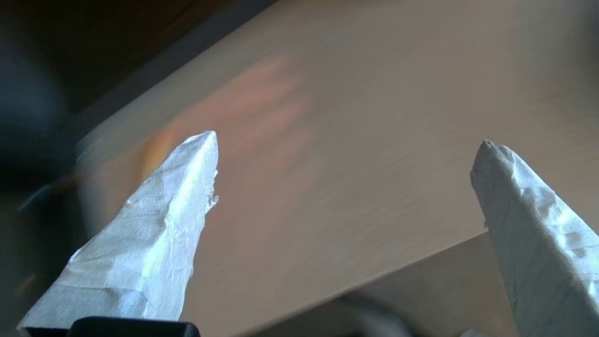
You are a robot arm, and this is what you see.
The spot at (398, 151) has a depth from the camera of 12.2 in.
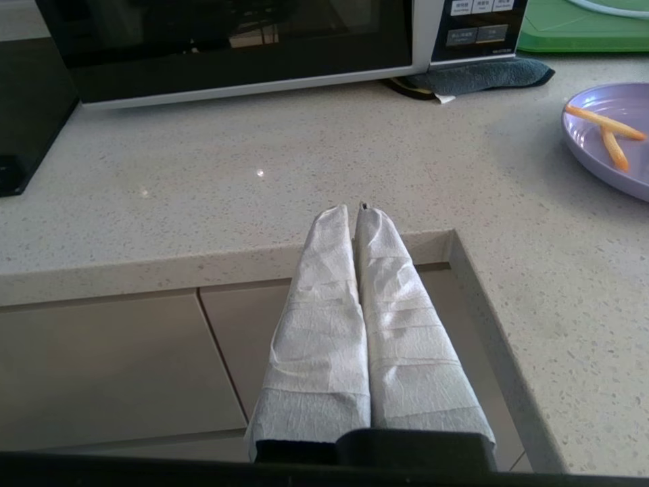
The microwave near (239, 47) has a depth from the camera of 17.6 in.
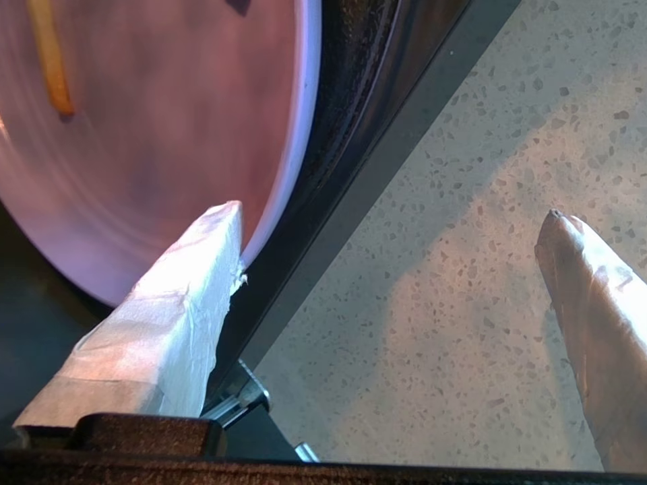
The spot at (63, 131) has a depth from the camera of 7.8 in.
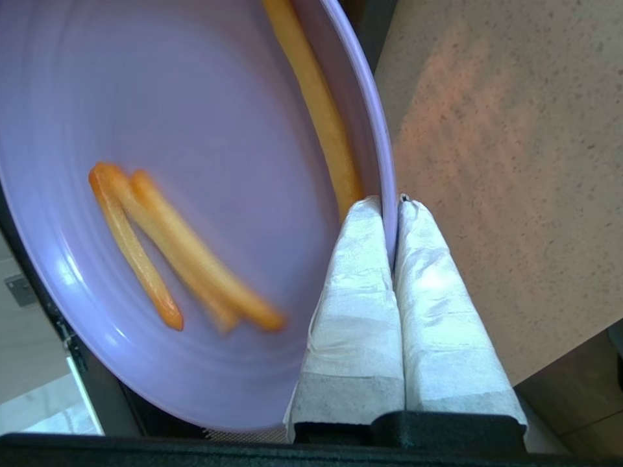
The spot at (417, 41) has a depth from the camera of 12.0 in.
